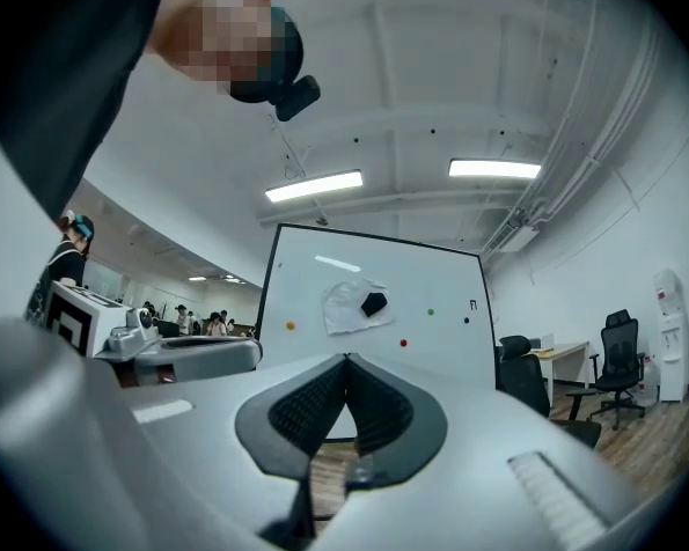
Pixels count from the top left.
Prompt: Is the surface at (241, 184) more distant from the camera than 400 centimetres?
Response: Nope.

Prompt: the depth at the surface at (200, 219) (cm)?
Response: 246.2 centimetres.

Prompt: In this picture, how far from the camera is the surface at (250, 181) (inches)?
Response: 105.5 inches.

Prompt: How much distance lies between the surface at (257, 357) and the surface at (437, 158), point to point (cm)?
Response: 315.1 centimetres.

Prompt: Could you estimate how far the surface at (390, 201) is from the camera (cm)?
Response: 302.0 centimetres.

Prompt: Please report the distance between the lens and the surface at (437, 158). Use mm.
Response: 2176 millimetres.

